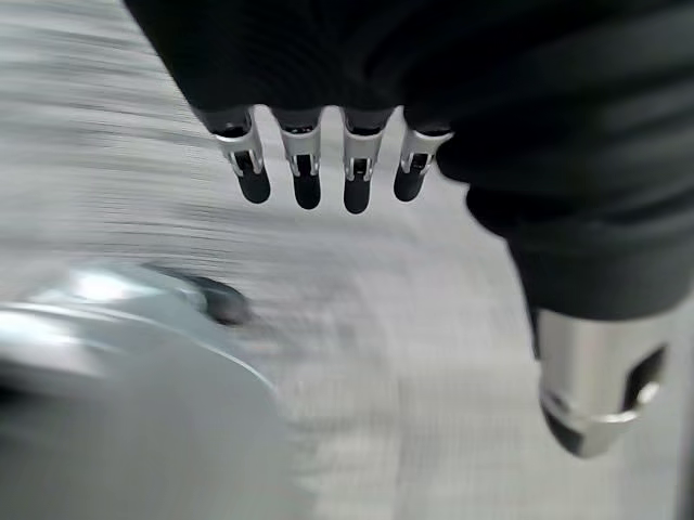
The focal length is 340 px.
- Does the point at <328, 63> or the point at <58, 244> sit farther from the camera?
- The point at <58, 244>.
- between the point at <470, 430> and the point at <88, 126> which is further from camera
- The point at <470, 430>.
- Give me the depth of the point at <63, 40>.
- 51.5 centimetres.
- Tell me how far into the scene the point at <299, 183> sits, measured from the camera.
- 18.4 centimetres.
